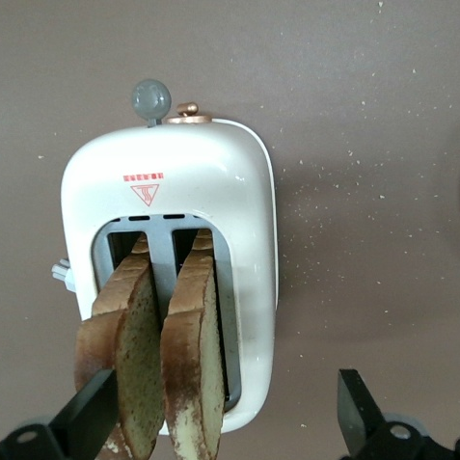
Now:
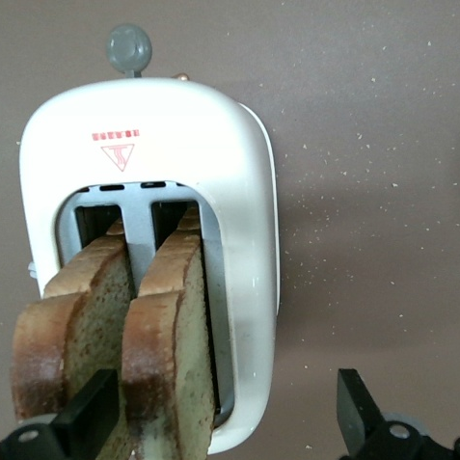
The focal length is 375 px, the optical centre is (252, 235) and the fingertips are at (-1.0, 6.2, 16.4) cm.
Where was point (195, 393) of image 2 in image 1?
[211, 387]
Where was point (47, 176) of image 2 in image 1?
[85, 208]
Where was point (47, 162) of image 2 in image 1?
[85, 197]
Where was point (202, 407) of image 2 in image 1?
[216, 397]
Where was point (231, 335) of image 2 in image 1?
[239, 337]
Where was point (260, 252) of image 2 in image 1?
[263, 270]
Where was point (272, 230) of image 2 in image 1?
[272, 247]
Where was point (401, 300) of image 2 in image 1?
[386, 298]
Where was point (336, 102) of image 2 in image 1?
[329, 123]
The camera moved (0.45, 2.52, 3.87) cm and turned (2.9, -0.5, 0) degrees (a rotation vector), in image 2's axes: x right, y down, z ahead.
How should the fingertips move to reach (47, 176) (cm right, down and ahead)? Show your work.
Same point in image 1: (85, 208)
Lens distortion: small
Without the rotation = (85, 208) rotated by (-2.9, 0.5, 0) degrees = (89, 227)
Shift in y = 227 - 176 = 51 px
Pixels from centre = 227 - 235 = -8 px
Depth = (focal length * move down - pixels from centre * move ahead) / shift = (375 * 2.52 - (-8) * 3.87) / 51 = (945 - (-30.96)) / 51 = 975.96 / 51 = 19.1 cm
Right of the camera = (x - centre x) * depth / focal length = (47 - 252) * 19.1 / 375 = -10.4 cm
Down from the camera = (y - centre y) * depth / focal length = (176 - 235) * 19.1 / 375 = -3.0 cm
From the fingertips = (right, down, depth) - fingertips = (-10.4, -3.0, 19.1) - (-1.0, 6.2, 16.4) = (-9.4, -9.2, 2.7) cm
If I closed now, would that point be between the fingertips? no
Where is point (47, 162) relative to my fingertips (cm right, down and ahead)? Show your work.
Same point in image 1: (85, 197)
Lens distortion: small
Without the rotation = (85, 197) rotated by (-2.9, 0.5, 0) degrees = (90, 216)
Shift in y = 216 - 162 = 54 px
Pixels from centre = 216 - 235 = -19 px
Depth = (focal length * move down - pixels from centre * move ahead) / shift = (375 * 2.52 - (-19) * 3.87) / 54 = (945 - (-73.53)) / 54 = 1018.53 / 54 = 18.9 cm
Right of the camera = (x - centre x) * depth / focal length = (47 - 252) * 18.9 / 375 = -10.3 cm
Down from the camera = (y - centre y) * depth / focal length = (162 - 235) * 18.9 / 375 = -3.7 cm
From the fingertips = (right, down, depth) - fingertips = (-10.3, -3.7, 18.9) - (-1.0, 6.2, 16.4) = (-9.3, -9.9, 2.5) cm
If I closed now, would that point be between the fingertips? no
